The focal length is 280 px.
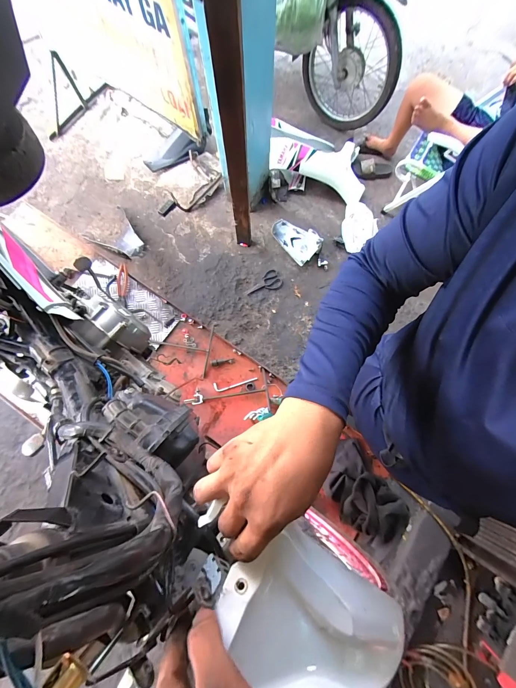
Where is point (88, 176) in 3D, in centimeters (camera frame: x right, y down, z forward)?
(-96.6, -95.3, 158.9)

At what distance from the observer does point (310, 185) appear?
1621 mm

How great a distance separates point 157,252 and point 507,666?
2.35 meters

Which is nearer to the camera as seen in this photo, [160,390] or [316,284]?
[160,390]

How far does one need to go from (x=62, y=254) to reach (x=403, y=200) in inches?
64.24

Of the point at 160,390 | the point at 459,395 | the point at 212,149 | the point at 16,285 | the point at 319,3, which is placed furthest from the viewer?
the point at 212,149

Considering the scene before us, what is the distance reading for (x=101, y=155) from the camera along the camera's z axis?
1.61 meters

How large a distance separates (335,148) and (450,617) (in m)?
2.46

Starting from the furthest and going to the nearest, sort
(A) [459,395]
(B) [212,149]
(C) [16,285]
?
(B) [212,149] → (C) [16,285] → (A) [459,395]

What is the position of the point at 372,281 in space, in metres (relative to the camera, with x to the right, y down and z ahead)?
(0.130, -0.071, 0.315)

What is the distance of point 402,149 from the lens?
1.74 metres

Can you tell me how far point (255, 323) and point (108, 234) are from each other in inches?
37.58

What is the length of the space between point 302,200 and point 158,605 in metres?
1.78

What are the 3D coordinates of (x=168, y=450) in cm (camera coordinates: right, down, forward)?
(-11.4, 13.5, 35.5)

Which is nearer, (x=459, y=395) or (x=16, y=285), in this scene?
(x=459, y=395)

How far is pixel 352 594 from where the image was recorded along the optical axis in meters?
0.29

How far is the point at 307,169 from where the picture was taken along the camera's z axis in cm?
154.9

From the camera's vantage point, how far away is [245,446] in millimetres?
244

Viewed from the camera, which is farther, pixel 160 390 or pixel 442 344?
pixel 160 390

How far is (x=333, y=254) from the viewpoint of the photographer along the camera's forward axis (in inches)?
60.13

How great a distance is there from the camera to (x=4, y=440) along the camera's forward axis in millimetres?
1319

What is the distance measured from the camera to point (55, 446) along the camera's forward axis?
0.35m

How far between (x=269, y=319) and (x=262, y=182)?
735 mm
